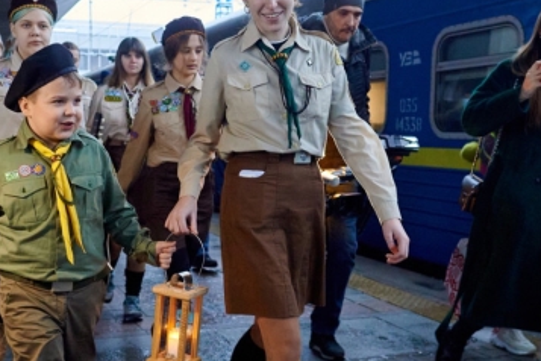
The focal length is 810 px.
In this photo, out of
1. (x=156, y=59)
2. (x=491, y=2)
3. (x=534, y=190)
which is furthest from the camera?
(x=156, y=59)

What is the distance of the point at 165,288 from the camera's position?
325 centimetres

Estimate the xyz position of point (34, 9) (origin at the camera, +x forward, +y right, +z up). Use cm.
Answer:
(402, -117, 84)

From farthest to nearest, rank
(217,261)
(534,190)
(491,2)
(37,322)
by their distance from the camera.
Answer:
1. (217,261)
2. (491,2)
3. (534,190)
4. (37,322)

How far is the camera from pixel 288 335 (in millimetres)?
2805

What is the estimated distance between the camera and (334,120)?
3.17 m

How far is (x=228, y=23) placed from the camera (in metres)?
11.9

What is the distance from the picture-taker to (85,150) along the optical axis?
298cm

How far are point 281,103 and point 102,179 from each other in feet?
2.36

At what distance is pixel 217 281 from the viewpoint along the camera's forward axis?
23.3 feet

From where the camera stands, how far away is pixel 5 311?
9.11 feet

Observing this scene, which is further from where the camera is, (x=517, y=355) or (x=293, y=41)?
(x=517, y=355)

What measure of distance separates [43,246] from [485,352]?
3.28 metres

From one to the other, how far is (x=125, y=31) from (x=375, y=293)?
1770 inches

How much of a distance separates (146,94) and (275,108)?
220cm

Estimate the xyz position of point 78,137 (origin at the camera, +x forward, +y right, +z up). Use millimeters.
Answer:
(2991, -714, 159)

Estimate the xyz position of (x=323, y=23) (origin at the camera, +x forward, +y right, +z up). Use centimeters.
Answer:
(455, 30, 87)

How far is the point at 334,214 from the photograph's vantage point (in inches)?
189

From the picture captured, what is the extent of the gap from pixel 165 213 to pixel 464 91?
10.3 ft

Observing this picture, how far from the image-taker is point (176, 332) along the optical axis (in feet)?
11.0

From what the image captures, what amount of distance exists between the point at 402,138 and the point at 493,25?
2.16 meters

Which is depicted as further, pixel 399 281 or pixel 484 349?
pixel 399 281

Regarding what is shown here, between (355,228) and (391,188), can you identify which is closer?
(391,188)
